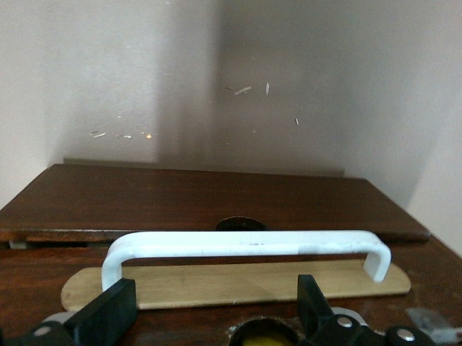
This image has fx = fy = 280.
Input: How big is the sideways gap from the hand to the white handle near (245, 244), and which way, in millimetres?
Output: right 17 mm
